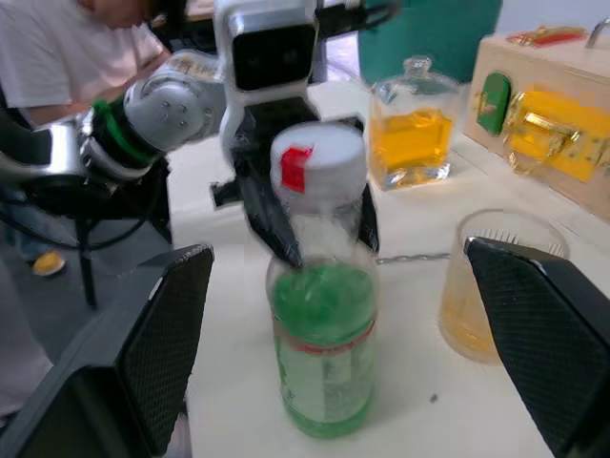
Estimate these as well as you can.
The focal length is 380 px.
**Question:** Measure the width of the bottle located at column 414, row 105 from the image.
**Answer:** I'd estimate 0.093 m.

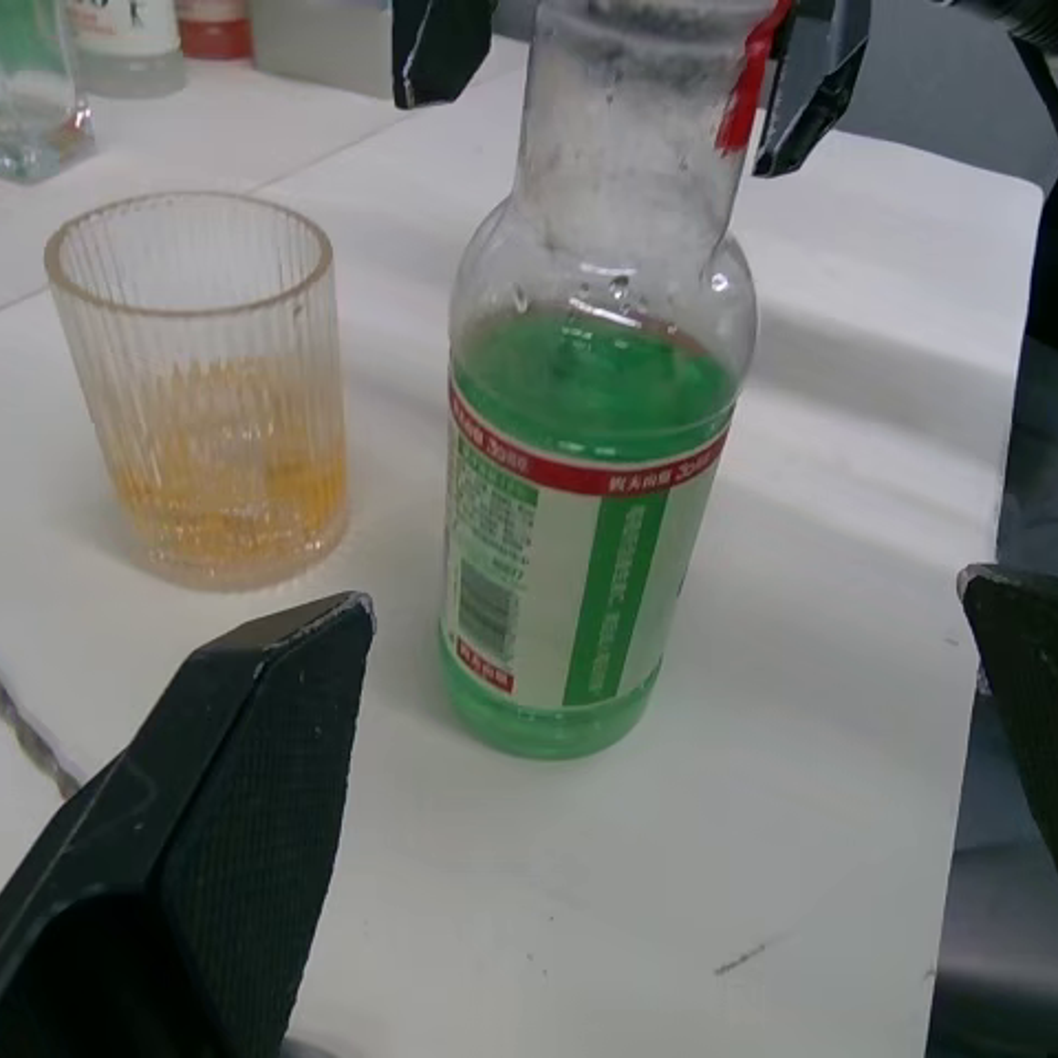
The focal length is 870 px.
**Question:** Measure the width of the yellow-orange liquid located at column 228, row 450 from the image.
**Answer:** I'd estimate 0.063 m.

